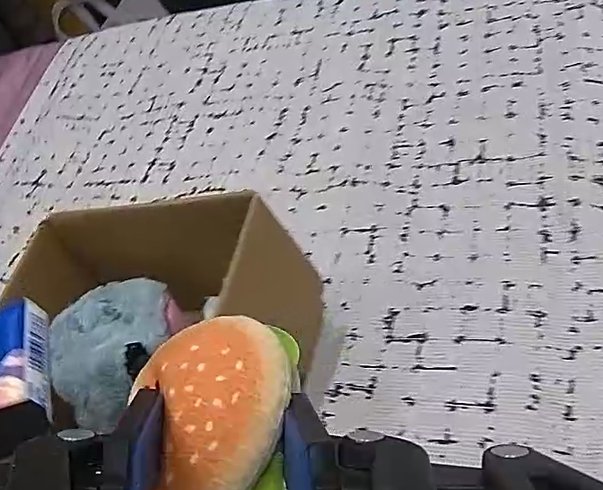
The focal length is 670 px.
Question: How far back from the lens is the soft hamburger toy? Measure in m. Answer "None" if you can't see it.
Answer: 0.130 m

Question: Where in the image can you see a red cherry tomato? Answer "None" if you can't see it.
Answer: None

Question: For my depth test, please say which of pixel <376, 173> and pixel <170, 436> is the farther object.
Answer: pixel <376, 173>

